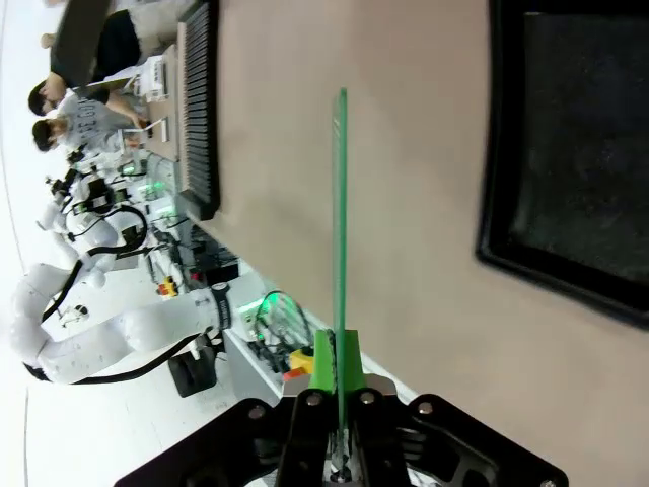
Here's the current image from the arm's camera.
Question: Tell me the distance from the viewpoint to the spot at (x=143, y=72). (in m) Use a full sentence.
Answer: By my estimate, the spot at (x=143, y=72) is 1.95 m from the camera.

Question: Tell me the distance from the viewpoint to the spot at (x=17, y=204). (in m) Use a full sentence.
Answer: By my estimate, the spot at (x=17, y=204) is 3.55 m from the camera.

Question: Tell me the distance from the viewpoint to the spot at (x=158, y=205). (in m) Use a full sentence.
Answer: By my estimate, the spot at (x=158, y=205) is 1.93 m from the camera.

Question: Tell me the distance from the viewpoint to the spot at (x=634, y=263). (in m) Use a full sentence.
Answer: By my estimate, the spot at (x=634, y=263) is 0.16 m from the camera.

Question: Tell me the distance from the viewpoint to the spot at (x=94, y=310). (in m) Use a full sentence.
Answer: By my estimate, the spot at (x=94, y=310) is 4.33 m from the camera.

Question: Tell me the distance from the viewpoint to the spot at (x=37, y=71). (in m) Use a full sentence.
Answer: By my estimate, the spot at (x=37, y=71) is 3.11 m from the camera.

